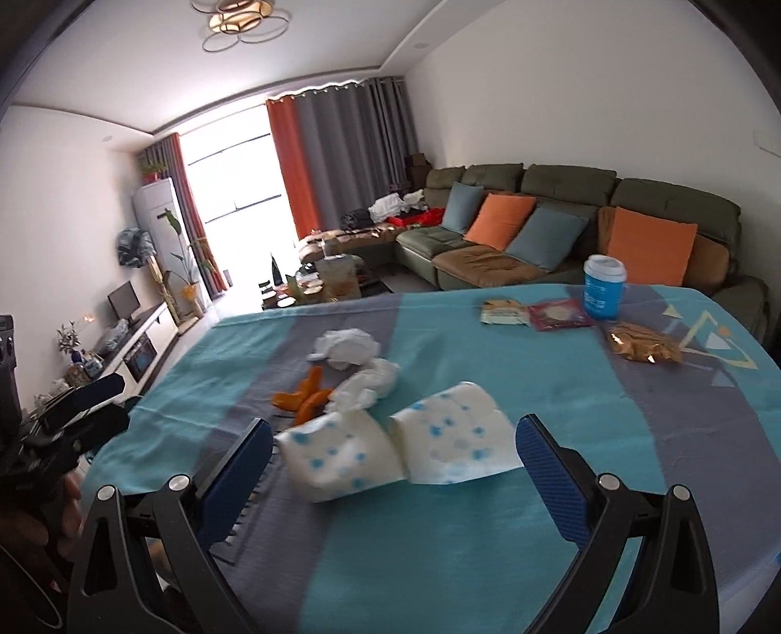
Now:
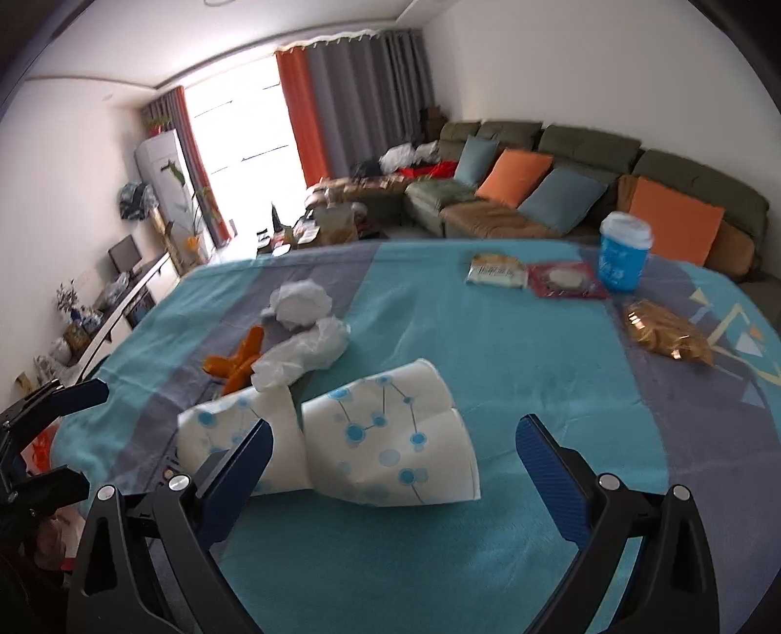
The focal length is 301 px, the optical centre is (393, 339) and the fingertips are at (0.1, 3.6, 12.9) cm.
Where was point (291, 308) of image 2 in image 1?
[344, 352]
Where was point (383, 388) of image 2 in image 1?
[446, 401]
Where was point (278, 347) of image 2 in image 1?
[349, 381]
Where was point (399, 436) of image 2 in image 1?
[466, 430]
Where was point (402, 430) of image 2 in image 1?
[467, 426]
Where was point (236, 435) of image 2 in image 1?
[330, 448]
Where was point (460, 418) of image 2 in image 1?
[503, 415]
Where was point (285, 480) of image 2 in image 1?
[381, 475]
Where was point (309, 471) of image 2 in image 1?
[403, 465]
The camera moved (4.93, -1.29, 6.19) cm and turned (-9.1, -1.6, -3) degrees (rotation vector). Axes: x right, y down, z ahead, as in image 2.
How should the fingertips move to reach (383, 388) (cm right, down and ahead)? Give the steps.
In image 1: (446, 401)
Lens distortion: small
Corrected for the turn = (446, 401) rotated by (9.1, 1.6, 3) degrees = (452, 355)
Shift in x = 452 − 383 = 69 px
Pixels from centre = 452 − 393 = 59 px
Depth = (focal length × move right − pixels from centre × move ahead) ÷ shift = (301 × 4.93 − 59 × 6.19) ÷ 69 = (1483.93 − 365.21) ÷ 69 = 1118.72 ÷ 69 = 16.2 cm
Right of the camera = (x − centre x) × depth ÷ focal length = (383 − 393) × 16.2 ÷ 301 = -0.5 cm
Down from the camera = (y − centre y) × depth ÷ focal length = (388 − 339) × 16.2 ÷ 301 = 2.6 cm
From the fingertips = (right, down, depth) − fingertips = (-0.5, 2.6, 16.2) − (0.1, 3.6, 12.9) = (-0.6, -1.0, 3.3) cm
Is that point where the fingertips would close? no
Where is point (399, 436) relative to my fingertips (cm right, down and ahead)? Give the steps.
In image 1: (466, 430)
Lens distortion: small
Corrected for the turn = (466, 430) rotated by (9.1, 1.6, 3) degrees = (469, 384)
Shift in x = 469 − 399 = 70 px
Pixels from centre = 469 − 393 = 76 px
Depth = (focal length × move right − pixels from centre × move ahead) ÷ shift = (301 × 4.93 − 76 × 6.19) ÷ 70 = (1483.93 − 470.44) ÷ 70 = 1013.49 ÷ 70 = 14.5 cm
Right of the camera ≈ 0.3 cm
Down from the camera ≈ 4.8 cm
From the fingertips = (right, down, depth) − fingertips = (0.3, 4.8, 14.5) − (0.1, 3.6, 12.9) = (0.2, 1.2, 1.6) cm
Is that point where the fingertips would close? maybe
